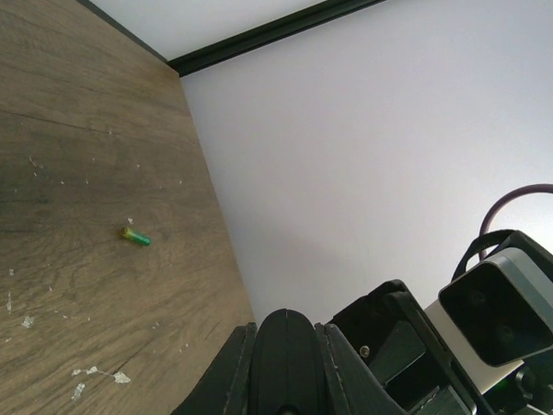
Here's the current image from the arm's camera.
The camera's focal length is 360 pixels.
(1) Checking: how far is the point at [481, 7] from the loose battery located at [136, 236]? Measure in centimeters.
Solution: 73.6 centimetres
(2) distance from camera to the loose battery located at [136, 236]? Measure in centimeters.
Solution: 39.4 centimetres
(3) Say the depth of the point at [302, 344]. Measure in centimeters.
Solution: 7.1 centimetres
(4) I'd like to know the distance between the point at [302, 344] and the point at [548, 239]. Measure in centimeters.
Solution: 77.6 centimetres
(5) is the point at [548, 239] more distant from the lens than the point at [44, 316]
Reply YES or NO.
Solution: YES
